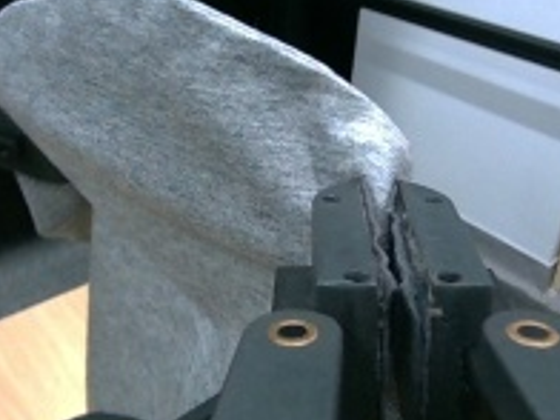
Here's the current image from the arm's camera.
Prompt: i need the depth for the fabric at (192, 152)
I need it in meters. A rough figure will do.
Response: 0.14 meters.

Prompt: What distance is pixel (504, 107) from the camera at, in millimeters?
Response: About 1488 millimeters from the camera.

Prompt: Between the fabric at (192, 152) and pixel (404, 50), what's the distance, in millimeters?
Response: It's about 1628 millimeters.

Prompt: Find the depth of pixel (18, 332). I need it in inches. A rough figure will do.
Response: 24 inches.

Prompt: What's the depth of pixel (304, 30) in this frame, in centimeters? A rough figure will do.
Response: It's about 157 centimeters away.

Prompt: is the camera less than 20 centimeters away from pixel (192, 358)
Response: Yes.

